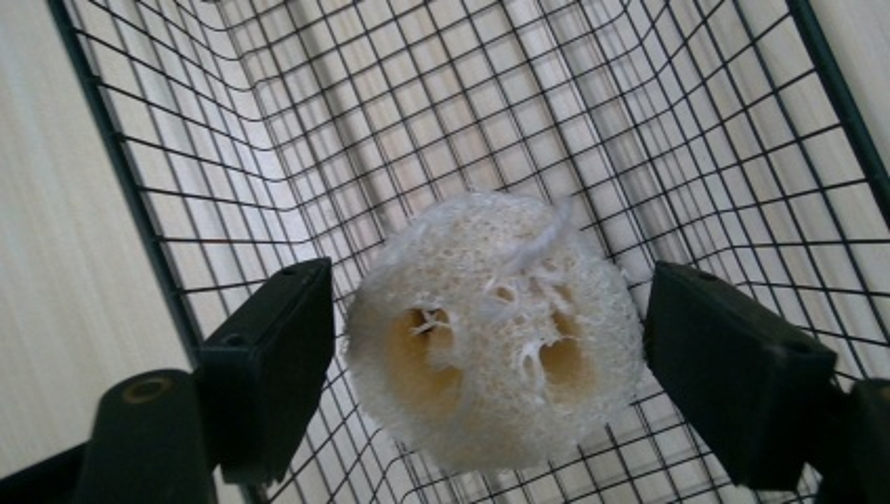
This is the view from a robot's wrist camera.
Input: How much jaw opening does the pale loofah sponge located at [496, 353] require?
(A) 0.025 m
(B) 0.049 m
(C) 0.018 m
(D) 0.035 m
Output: (B) 0.049 m
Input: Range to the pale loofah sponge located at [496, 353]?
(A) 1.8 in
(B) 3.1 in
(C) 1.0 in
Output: (B) 3.1 in
